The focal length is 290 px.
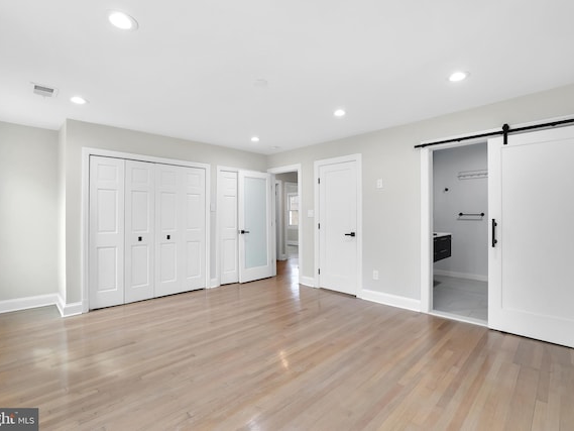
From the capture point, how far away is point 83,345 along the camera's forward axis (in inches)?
113

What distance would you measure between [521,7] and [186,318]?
4.16m

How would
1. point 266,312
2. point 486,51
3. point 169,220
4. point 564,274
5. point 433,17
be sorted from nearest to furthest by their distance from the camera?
point 433,17 → point 486,51 → point 564,274 → point 266,312 → point 169,220

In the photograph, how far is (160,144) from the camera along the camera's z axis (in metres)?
4.59

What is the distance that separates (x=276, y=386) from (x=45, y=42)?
10.0ft

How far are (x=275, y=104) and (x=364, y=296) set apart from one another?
3018 millimetres

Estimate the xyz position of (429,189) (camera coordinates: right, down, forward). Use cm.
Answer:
(186, -34, 370)

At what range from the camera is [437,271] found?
5990 mm

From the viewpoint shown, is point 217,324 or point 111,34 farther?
point 217,324

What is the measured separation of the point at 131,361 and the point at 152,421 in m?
0.92

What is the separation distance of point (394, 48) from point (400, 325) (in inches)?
112

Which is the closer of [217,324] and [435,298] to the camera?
[217,324]

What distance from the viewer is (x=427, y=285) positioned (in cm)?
368

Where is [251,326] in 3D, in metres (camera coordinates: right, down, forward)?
(-0.41, 1.28, 3.32)

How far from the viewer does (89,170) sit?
12.8 feet

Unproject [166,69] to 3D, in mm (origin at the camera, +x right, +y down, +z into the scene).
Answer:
(-1035, -1264, 2494)

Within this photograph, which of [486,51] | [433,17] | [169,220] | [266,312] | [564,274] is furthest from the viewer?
[169,220]

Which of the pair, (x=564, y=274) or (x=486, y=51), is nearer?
(x=486, y=51)

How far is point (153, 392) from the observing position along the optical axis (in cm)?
211

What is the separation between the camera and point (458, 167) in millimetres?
5655

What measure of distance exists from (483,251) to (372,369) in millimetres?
4213

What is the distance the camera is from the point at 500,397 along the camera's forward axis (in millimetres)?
1992

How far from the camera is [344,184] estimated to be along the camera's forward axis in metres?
4.67
